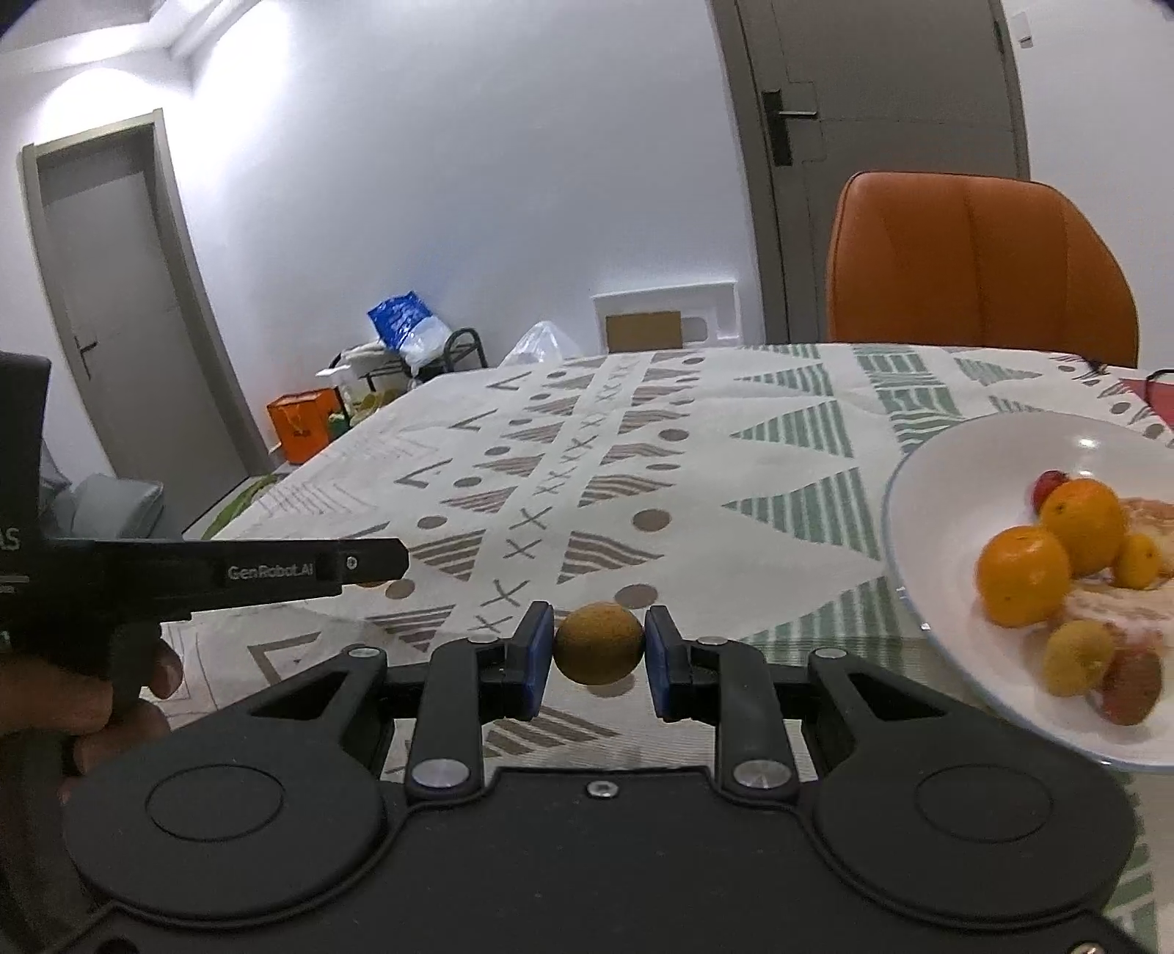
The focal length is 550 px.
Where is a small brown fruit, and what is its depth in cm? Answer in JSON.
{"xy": [601, 637], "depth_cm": 12.2}
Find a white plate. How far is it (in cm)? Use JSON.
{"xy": [963, 485], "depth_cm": 21.2}
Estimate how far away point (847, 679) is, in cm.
7.8
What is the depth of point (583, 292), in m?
1.723
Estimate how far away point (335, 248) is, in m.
1.890
